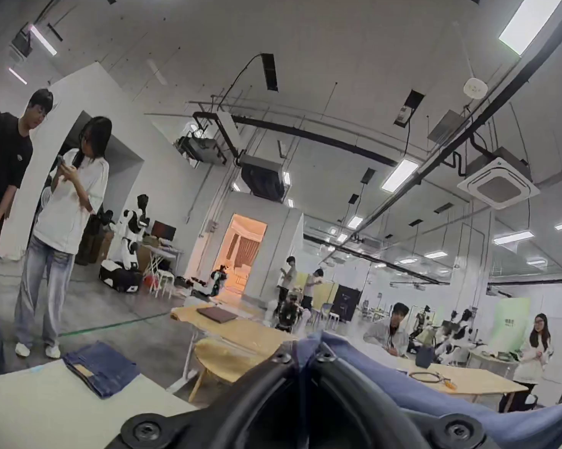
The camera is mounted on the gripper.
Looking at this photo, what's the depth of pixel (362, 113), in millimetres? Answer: 4656 mm
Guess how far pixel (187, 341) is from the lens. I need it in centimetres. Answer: 225 cm
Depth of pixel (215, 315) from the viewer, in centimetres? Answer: 146 cm
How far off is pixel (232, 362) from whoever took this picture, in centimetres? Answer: 139 cm
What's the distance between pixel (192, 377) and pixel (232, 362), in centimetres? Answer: 60 cm
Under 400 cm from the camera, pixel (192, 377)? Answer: yes
